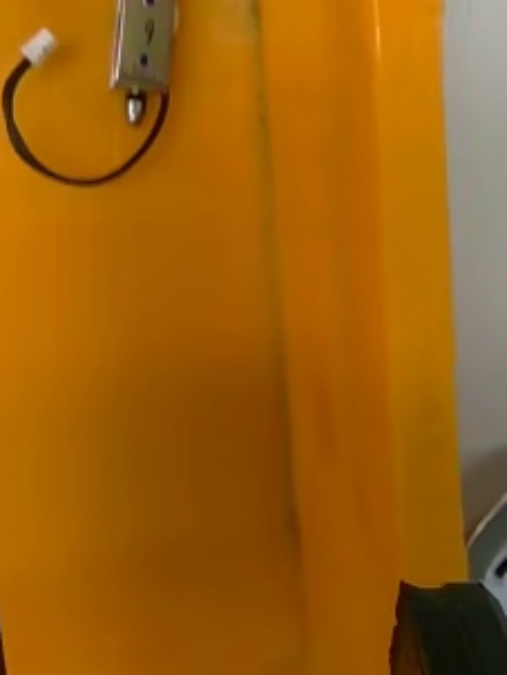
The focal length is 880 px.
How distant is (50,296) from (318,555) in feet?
0.35

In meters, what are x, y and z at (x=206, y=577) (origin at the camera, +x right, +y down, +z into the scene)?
(-0.014, 0.070, 0.272)

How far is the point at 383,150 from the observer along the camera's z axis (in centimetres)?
18.1

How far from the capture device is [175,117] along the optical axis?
232 millimetres

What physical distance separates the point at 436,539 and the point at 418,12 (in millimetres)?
116

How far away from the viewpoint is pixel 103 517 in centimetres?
25.7

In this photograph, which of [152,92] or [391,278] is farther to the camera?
[152,92]

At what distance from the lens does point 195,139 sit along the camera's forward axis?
9.27 inches

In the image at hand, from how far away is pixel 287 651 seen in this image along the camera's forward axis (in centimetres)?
28.5

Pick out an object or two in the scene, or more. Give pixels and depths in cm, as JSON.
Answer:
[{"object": "short black lead", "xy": [18, 141], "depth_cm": 22.1}]

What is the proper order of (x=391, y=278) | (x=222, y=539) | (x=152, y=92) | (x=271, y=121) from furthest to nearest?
1. (x=222, y=539)
2. (x=271, y=121)
3. (x=152, y=92)
4. (x=391, y=278)

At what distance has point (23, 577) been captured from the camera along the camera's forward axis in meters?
0.26

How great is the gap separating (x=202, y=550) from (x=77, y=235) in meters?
0.10

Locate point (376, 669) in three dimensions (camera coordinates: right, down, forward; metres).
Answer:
(0.030, 0.080, 0.231)

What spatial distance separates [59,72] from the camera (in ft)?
0.72

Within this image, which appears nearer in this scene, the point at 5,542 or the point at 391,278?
the point at 391,278

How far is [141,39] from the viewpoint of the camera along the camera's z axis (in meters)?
0.21

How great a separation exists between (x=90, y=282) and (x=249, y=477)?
7.5 cm
